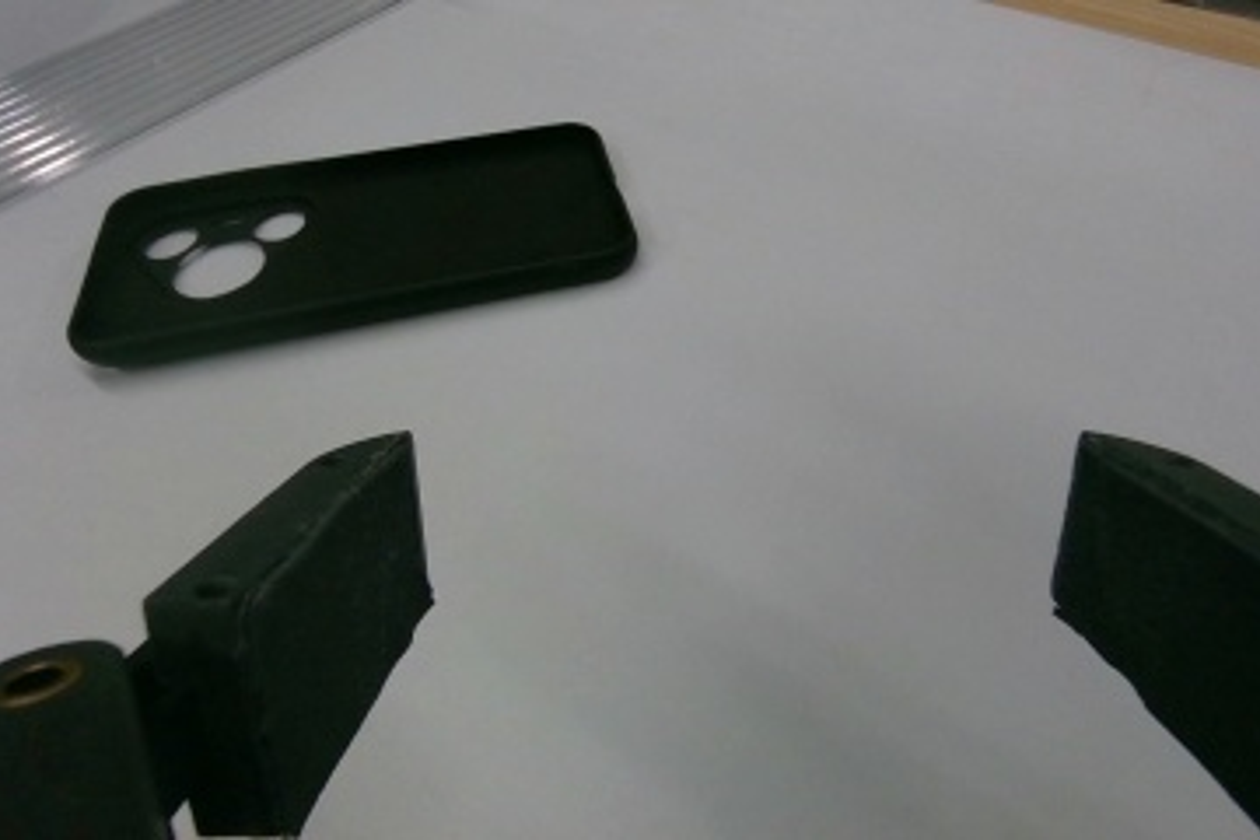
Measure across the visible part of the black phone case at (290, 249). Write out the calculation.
Actual span: about 17.1 cm
Edges: (81, 289), (614, 189)
Span in pixels = sqrt((614 - 81)^2 + (289 - 189)^2) = 542 px
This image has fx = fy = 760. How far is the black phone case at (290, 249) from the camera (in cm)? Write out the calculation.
Distance = focal length * actual span / span in pixels = 760 * 17.1 / 542 = 24.0 cm
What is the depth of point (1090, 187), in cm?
25.7
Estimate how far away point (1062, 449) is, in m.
0.191
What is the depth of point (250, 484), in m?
0.195
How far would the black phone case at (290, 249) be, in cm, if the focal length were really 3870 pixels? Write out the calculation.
Distance = focal length * actual span / span in pixels = 3870 * 17.1 / 542 = 122.1 cm
